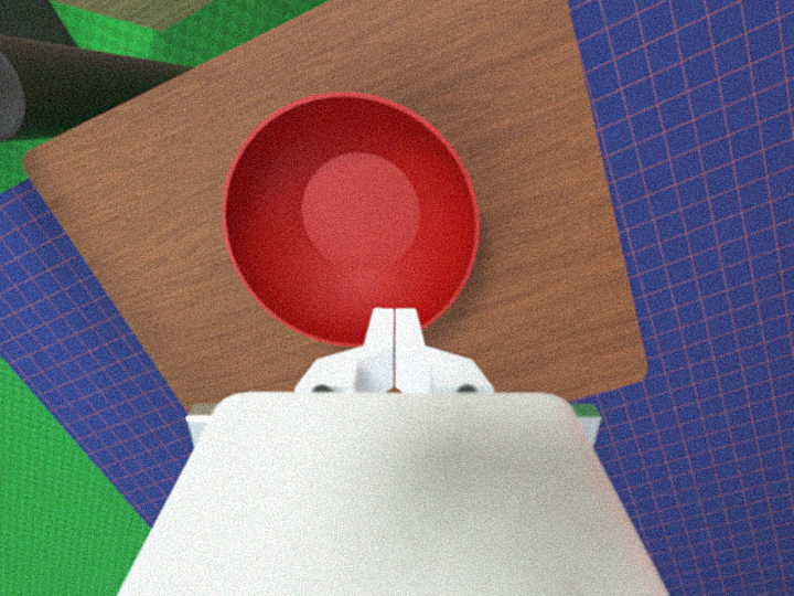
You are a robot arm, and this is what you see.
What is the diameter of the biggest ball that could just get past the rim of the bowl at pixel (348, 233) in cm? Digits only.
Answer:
19.8
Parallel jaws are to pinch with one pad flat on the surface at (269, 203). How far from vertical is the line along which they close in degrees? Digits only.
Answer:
49
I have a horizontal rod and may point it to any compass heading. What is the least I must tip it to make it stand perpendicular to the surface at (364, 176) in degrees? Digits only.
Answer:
90
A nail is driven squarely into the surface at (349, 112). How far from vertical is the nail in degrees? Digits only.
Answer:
59
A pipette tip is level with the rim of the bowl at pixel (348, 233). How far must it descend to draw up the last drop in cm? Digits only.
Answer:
6.7
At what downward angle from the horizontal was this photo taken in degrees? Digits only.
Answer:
67
